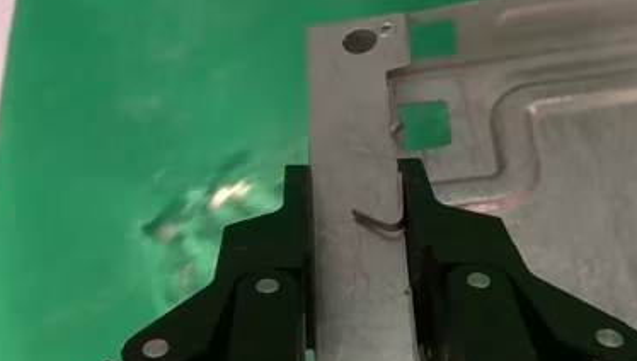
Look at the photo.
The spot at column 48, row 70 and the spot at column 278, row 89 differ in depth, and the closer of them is the spot at column 278, row 89.
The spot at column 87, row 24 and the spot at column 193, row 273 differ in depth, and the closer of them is the spot at column 193, row 273.
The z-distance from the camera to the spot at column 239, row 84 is 25.8 cm.
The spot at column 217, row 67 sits 26.3 cm from the camera.
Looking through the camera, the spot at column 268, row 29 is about 26.0 cm away.
